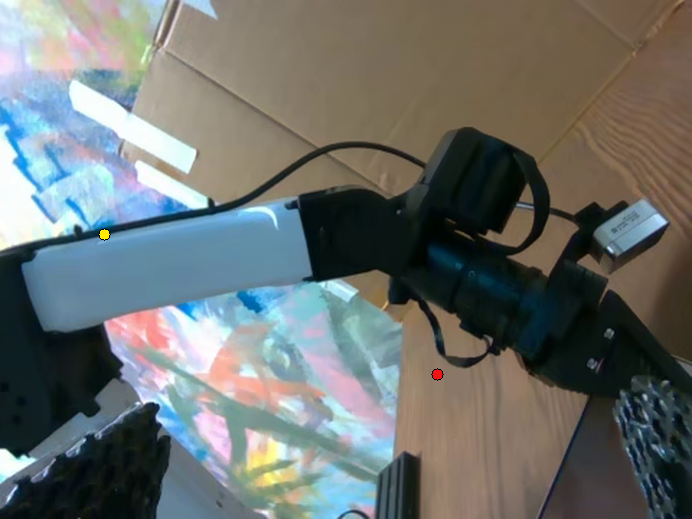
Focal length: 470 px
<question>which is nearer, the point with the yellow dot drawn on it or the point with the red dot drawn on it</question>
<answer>The point with the yellow dot drawn on it.</answer>
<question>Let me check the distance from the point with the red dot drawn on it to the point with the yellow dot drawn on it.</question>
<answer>47.7 cm.</answer>
